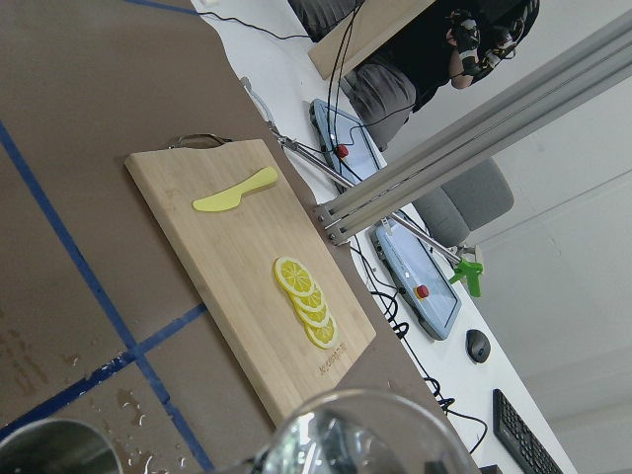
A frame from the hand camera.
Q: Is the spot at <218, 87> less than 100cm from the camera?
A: yes
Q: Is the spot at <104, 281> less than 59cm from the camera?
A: yes
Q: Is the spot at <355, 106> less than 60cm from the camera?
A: no
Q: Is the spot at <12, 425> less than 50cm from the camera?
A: yes
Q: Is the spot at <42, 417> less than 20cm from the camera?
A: no
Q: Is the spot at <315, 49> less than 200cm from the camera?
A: yes
